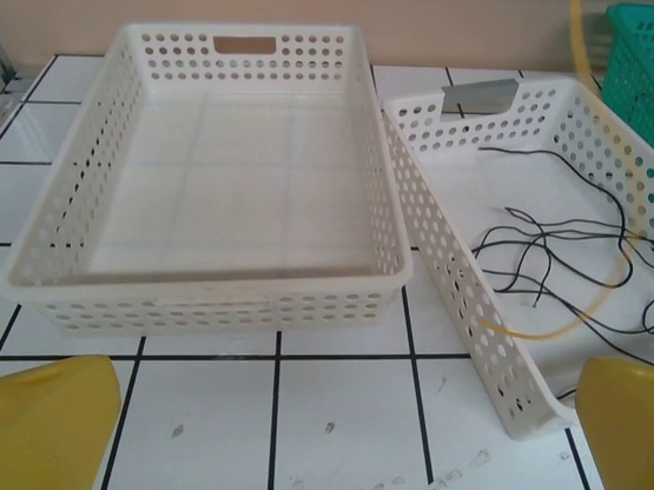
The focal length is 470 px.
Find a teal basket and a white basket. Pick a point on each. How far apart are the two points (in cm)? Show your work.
Teal basket: pixel (653, 104), depth ~ 44.4 cm
White basket: pixel (218, 196), depth ~ 43.7 cm
Gap in the image plane ~ 42.5 cm
Depth gap = 44.4 - 43.7 = 0.7 cm
Distance = sqrt(gap in the image plane**2 + depth gap**2) = sqrt(42.5**2 + 0.7**2) = 42.5 cm
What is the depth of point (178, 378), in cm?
32.4
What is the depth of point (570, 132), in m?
0.47
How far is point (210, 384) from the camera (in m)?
0.32
